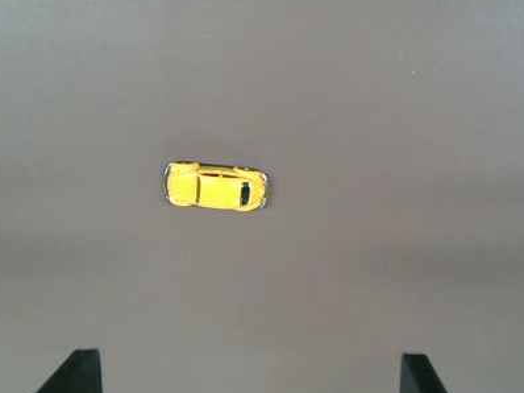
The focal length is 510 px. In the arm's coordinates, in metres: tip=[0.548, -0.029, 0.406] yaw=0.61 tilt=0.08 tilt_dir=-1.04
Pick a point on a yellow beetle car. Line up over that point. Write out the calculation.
Yellow beetle car: at (213, 186)
Spot straight below the gripper: (277, 162)
Error right in the picture: about -0.066 m
Error up in the picture: about -0.020 m
Picture right, in the arm's axes = (cos(yaw), sin(yaw)) = (cos(0.61), sin(0.61)) = (0.820, 0.573)
Picture up, in the arm's axes = (-sin(yaw), cos(yaw)) = (-0.573, 0.820)
Move = error right * picture right + error up * picture up = -0.066 * (0.820, 0.573) + (-0.020) * (-0.573, 0.820) = (-0.043, -0.054) m
New position = tip + move = (0.548, -0.029) + (-0.043, -0.054) = (0.505, -0.083) m
Length of the move = sqrt((-0.043)^2 + (-0.054)^2) = 0.069 m
Lined up before moving (within 0.02 m)? 0.069 >= 0.02, so no
